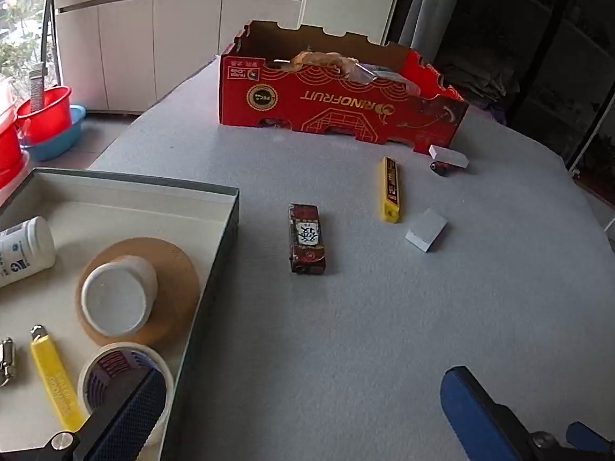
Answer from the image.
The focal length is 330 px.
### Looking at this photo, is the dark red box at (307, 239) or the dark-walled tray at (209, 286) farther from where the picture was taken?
the dark red box

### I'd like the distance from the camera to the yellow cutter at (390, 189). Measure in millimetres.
303 millimetres

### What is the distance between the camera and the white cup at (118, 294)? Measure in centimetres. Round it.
13 centimetres

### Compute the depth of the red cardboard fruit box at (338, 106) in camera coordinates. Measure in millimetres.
332 millimetres

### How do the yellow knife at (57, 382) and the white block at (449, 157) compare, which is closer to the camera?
the yellow knife

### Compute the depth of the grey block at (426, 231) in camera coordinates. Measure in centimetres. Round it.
27 centimetres

